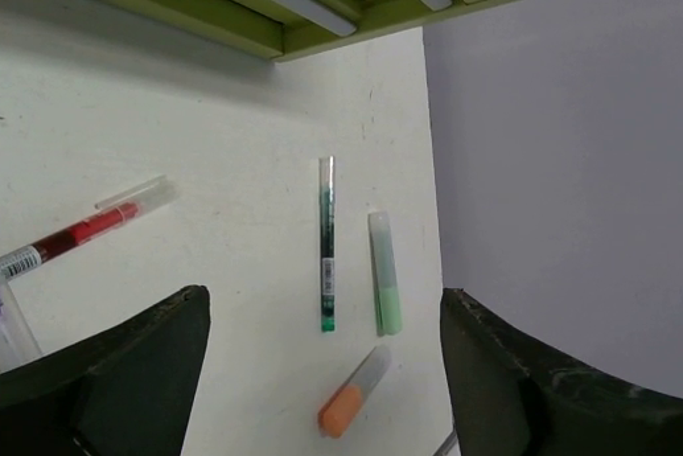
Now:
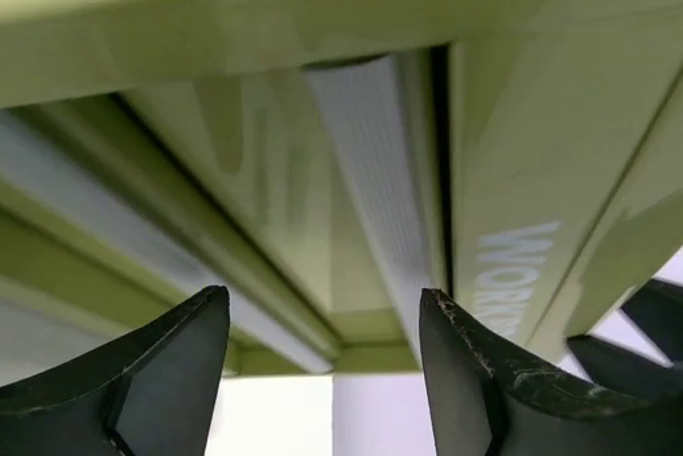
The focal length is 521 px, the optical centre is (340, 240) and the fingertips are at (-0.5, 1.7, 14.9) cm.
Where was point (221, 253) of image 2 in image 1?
out of view
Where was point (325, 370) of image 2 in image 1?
[351, 32]
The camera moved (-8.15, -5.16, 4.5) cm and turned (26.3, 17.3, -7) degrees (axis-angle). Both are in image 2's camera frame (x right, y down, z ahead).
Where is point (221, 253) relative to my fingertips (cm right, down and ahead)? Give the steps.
In image 1: out of view, so can't triangulate
Depth by eye ≈ 14.7 cm
Right of the camera = (x - centre x) · depth / focal length = (221 - 340) · 14.7 / 521 = -3.4 cm
Down from the camera = (y - centre y) · depth / focal length = (253 - 240) · 14.7 / 521 = 0.4 cm
Offset = (right, down, depth) - fingertips = (-3.4, 0.4, 14.7) - (-0.5, 1.7, 14.9) = (-2.9, -1.3, -0.2) cm
Between the fingers? maybe
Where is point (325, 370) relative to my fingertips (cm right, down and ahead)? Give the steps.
In image 1: (351, 32)
Lens distortion: small
With the camera's turn undone = (351, 32) rotated by (-26.3, -17.3, 7) degrees = (203, 273)
Shift in x = 203 - 325 = -122 px
Pixels from centre = 203 - 340 = -137 px
Depth = (focal length · move right - pixels from centre · move ahead) / shift = (521 · (-8.15) - (-137) · 4.5) / (-122) = (-4246.15 - (-616.5)) / (-122) = -3629.65 / (-122) = 29.8 cm
Right of the camera = (x - centre x) · depth / focal length = (325 - 340) · 29.8 / 521 = -0.9 cm
Down from the camera = (y - centre y) · depth / focal length = (370 - 240) · 29.8 / 521 = 7.4 cm
Offset = (right, down, depth) - fingertips = (-0.9, 7.4, 29.8) - (-0.5, 1.7, 14.9) = (-0.4, 5.7, 14.9) cm
Between the fingers? no
